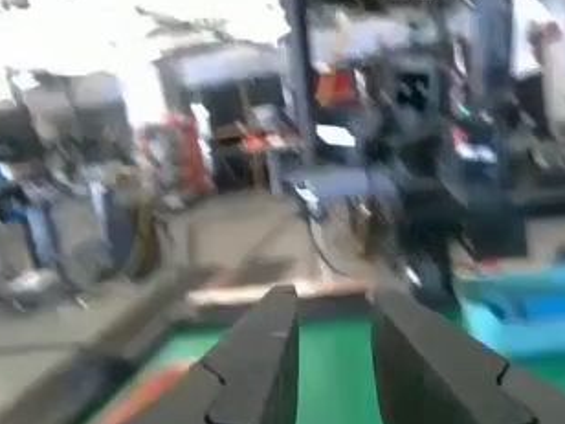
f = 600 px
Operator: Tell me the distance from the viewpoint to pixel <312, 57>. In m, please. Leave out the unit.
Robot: 1.196
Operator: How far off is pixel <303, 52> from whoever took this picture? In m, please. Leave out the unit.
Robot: 1.198
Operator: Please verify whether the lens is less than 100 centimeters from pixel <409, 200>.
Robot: yes
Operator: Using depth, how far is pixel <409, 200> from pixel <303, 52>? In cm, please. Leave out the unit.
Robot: 57.1
